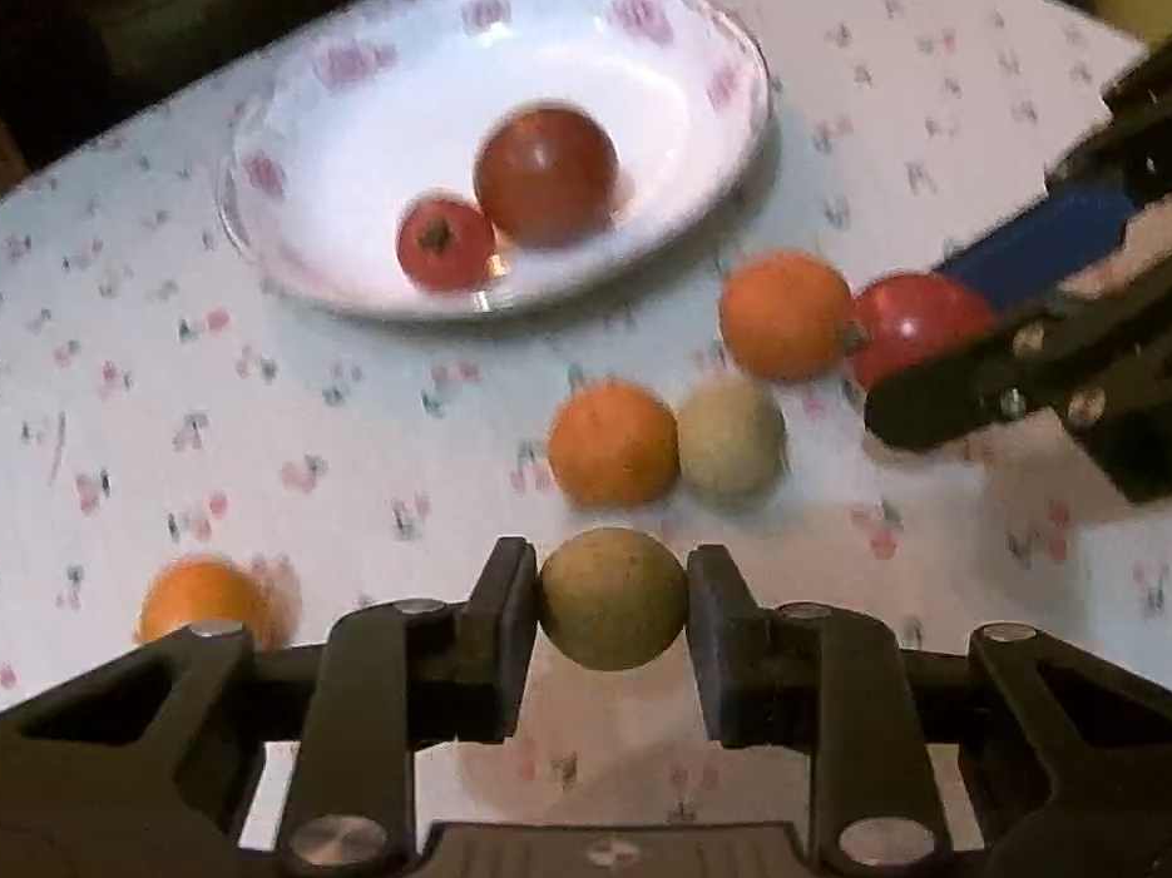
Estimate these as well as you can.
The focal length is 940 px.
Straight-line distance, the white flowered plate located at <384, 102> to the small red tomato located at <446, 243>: four inches.
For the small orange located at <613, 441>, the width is one inch.
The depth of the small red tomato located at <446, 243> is ten inches.
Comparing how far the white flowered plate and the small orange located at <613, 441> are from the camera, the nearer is the small orange.
